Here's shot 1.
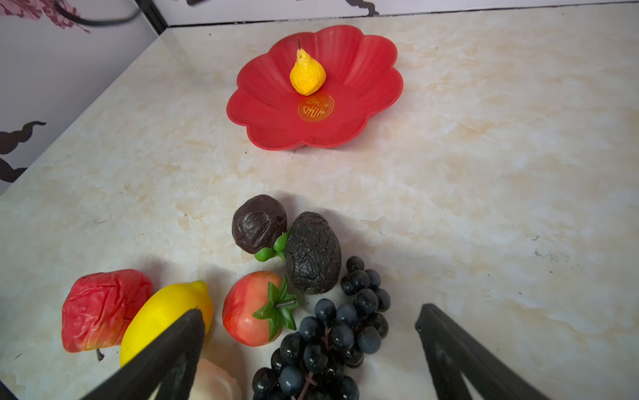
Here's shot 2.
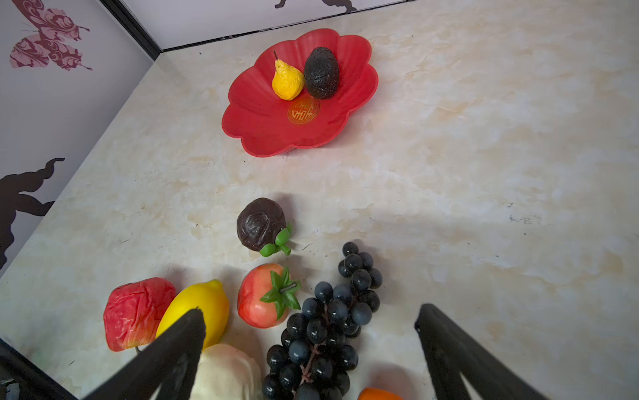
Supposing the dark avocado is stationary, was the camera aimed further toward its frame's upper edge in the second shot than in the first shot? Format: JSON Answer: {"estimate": "no"}
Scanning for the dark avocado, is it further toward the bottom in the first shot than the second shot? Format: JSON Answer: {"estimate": "yes"}
